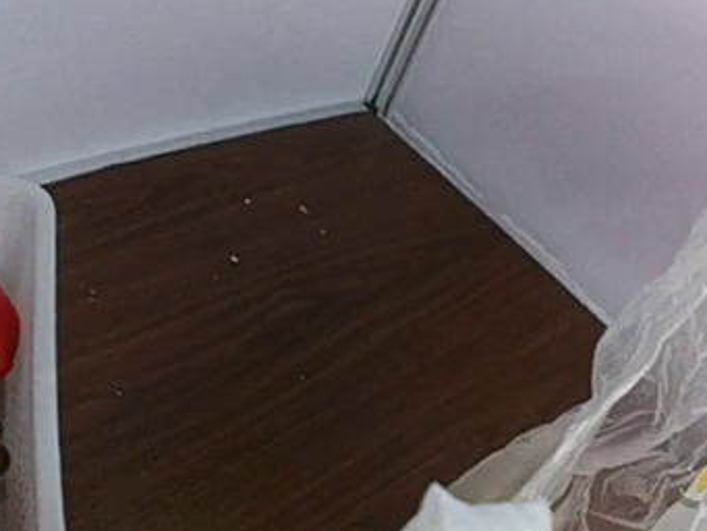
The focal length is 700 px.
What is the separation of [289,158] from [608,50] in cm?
37.3

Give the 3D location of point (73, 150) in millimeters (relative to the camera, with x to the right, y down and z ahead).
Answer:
(-280, -115, 656)

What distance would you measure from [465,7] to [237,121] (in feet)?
1.031

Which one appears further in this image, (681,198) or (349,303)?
(681,198)

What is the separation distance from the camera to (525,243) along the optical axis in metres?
0.810

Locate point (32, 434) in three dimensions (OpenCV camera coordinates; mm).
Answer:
(-176, 88, 345)

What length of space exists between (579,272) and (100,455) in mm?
573

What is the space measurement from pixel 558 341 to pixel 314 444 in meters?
0.307

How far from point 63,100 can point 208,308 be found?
24.3 centimetres

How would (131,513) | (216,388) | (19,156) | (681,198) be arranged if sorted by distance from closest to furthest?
1. (131,513)
2. (216,388)
3. (19,156)
4. (681,198)

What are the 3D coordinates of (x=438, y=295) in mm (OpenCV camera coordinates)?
(84, 30, 686)

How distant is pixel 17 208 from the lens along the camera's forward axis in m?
0.463

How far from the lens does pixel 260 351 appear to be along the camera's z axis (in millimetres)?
566

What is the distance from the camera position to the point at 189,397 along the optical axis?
1.680 ft

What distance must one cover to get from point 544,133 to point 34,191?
569 mm

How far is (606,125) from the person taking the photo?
734mm

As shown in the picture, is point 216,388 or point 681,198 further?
point 681,198

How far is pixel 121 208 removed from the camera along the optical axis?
634mm

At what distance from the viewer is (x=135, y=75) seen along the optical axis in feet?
2.141

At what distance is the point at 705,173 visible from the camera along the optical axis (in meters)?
0.664

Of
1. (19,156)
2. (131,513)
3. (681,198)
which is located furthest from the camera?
(681,198)

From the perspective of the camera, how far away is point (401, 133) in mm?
906

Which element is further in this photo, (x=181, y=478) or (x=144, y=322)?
(x=144, y=322)
